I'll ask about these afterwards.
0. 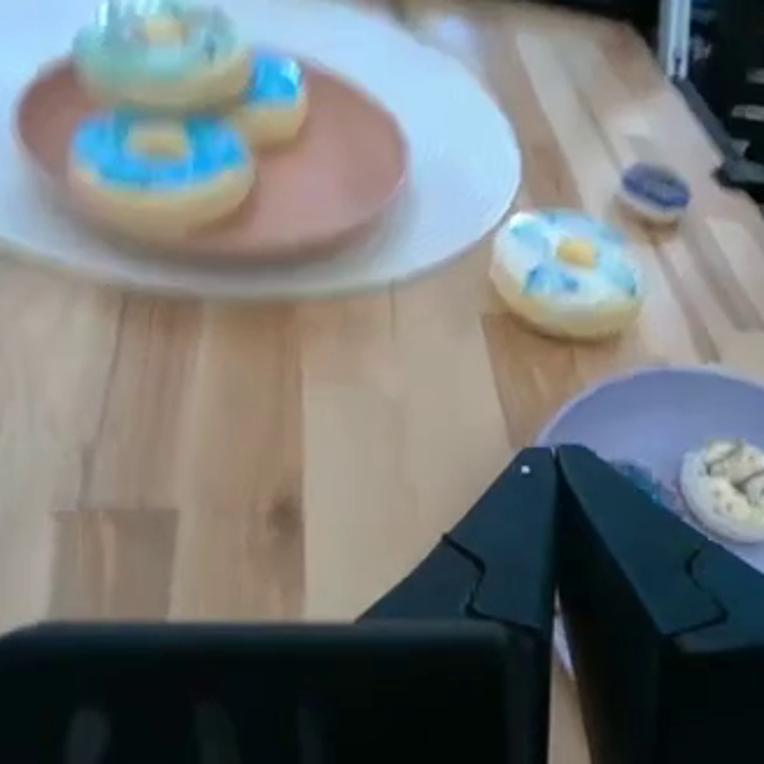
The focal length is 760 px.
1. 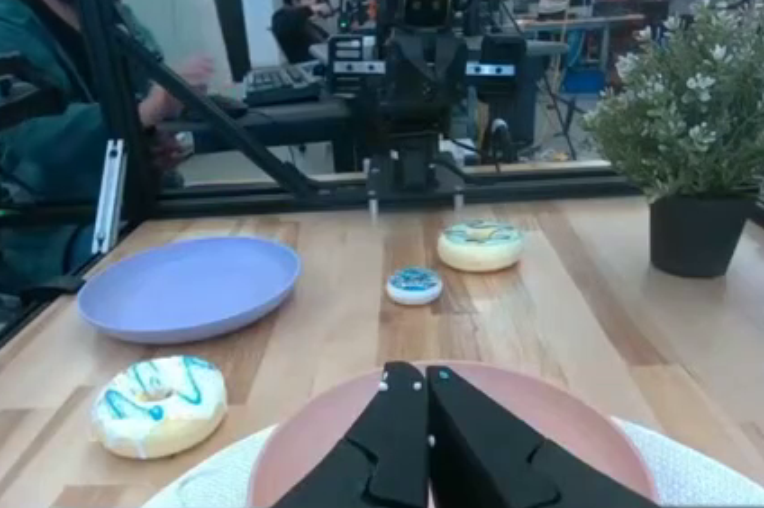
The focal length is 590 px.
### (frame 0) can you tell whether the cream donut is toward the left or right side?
Right.

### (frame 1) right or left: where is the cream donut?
Left.

